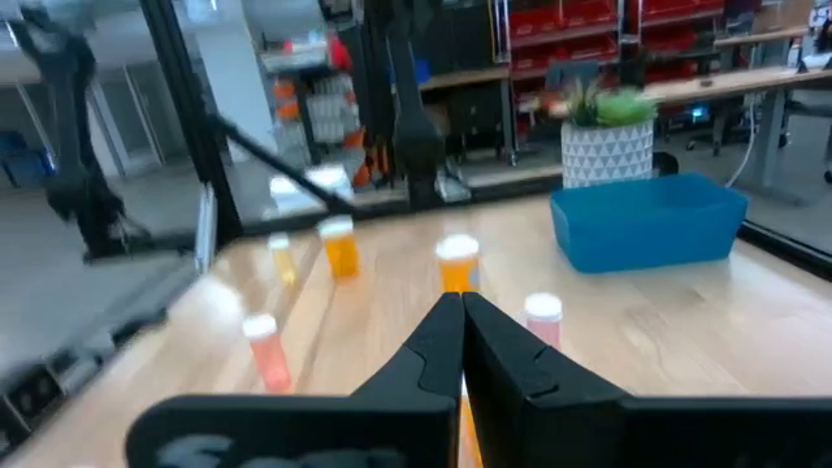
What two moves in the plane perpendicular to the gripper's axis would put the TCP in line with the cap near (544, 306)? 8.4 cm right, 10.4 cm down
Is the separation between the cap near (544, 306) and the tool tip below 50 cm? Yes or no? Yes
